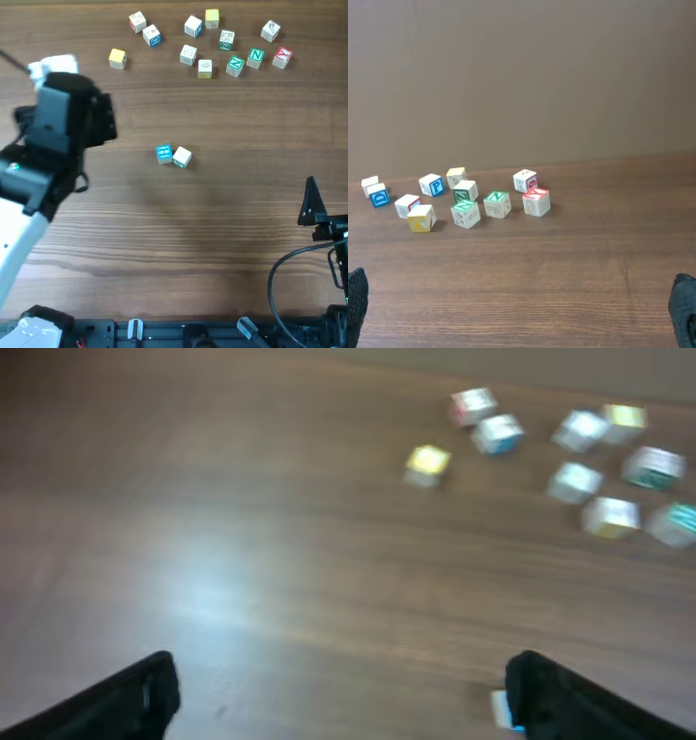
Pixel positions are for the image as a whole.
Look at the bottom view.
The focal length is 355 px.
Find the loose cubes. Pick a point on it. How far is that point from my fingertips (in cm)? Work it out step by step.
Where the fingertips would meet: at (344, 669), depth ≈ 9.5 cm
Loose cubes: at (576, 480), depth ≈ 37.6 cm
Forward = object depth - fingertip depth = 37.6 - 9.5 = 28.1 cm
Right of the fingertips ≈ 24.6 cm
Down from the fingertips ≈ -10.2 cm
Total distance = √(forward² + right² + down²) = √(28.1² + 24.6² + (-10.2)²) = 38.7 cm
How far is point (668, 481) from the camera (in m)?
0.384
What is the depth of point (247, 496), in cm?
41.3
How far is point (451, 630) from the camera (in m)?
0.348
